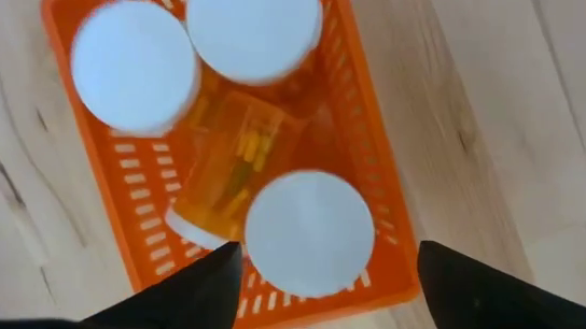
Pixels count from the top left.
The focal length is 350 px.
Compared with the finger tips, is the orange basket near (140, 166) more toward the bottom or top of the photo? Top
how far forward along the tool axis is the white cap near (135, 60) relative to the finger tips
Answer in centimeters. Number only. 3.2
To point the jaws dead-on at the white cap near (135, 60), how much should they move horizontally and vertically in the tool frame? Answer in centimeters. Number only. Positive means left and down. [6.8, -5.9]
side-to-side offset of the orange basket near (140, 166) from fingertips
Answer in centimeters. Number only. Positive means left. 8.5
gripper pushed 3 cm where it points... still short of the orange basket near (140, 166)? Yes
